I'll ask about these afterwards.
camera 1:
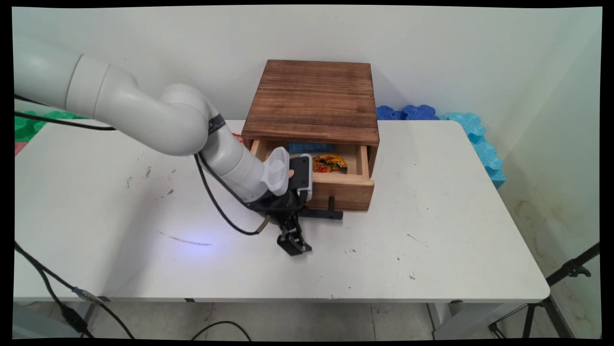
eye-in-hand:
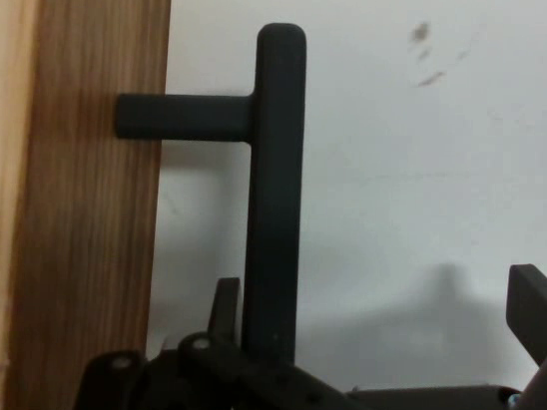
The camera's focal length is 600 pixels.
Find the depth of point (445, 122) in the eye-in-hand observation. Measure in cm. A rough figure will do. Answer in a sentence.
The depth of point (445, 122) in the eye-in-hand observation is 23 cm.
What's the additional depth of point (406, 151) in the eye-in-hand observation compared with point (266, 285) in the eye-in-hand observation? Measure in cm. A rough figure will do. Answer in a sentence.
Compared with point (266, 285) in the eye-in-hand observation, point (406, 151) in the eye-in-hand observation is farther from the lens by 7 cm.
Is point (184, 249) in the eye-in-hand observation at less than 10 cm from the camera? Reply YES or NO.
NO
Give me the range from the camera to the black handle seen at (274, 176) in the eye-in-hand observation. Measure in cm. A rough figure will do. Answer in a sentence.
The black handle seen at (274, 176) in the eye-in-hand observation sits 16 cm from the camera.
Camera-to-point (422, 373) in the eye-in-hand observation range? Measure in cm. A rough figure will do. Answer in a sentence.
Looking through the camera, point (422, 373) in the eye-in-hand observation is about 22 cm away.
